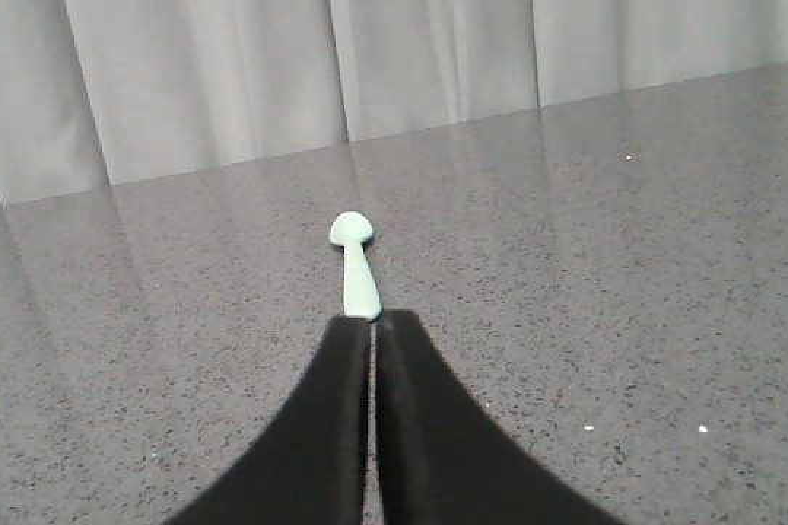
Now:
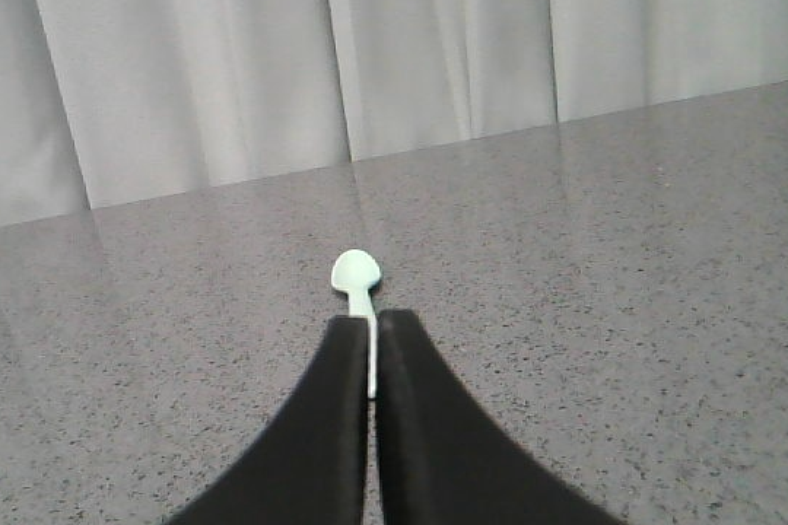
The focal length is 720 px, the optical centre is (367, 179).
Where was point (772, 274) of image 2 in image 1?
[706, 227]
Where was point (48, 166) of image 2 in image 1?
[72, 146]
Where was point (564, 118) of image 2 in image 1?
[544, 103]
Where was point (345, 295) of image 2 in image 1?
[342, 250]
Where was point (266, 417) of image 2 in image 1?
[275, 341]
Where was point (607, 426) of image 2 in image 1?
[554, 339]
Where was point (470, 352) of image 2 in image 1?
[447, 290]
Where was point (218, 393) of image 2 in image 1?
[234, 324]
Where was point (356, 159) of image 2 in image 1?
[354, 140]
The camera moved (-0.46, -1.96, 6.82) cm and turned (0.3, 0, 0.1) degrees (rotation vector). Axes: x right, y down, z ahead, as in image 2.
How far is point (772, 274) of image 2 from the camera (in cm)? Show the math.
Same point in image 1: (706, 227)
Lens distortion: small
Corrected for the turn = (706, 227) rotated by (-0.3, 0, -0.1) degrees = (706, 230)
Parallax in x = 706 - 772 = -66 px
Pixels from centre = 706 - 367 = 339 px
Depth = (focal length * move right - pixels from centre * move ahead) / parallax = (720 * (-0.46) - 339 * 6.82) / (-66) = (-331.2 - 2311.98) / (-66) = -2643.18 / (-66) = 40.0 cm
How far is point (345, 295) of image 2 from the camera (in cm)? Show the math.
Same point in image 1: (342, 250)
Lens distortion: small
Corrected for the turn = (342, 250) rotated by (-0.3, 0, -0.1) degrees = (342, 254)
Parallax in y = 254 - 295 = -41 px
Pixels from centre = 254 - 179 = 75 px
Depth = (focal length * move down - pixels from centre * move ahead) / parallax = (720 * (-1.96) - 75 * 6.82) / (-41) = (-1411.2 - 511.5) / (-41) = -1922.7 / (-41) = 46.9 cm
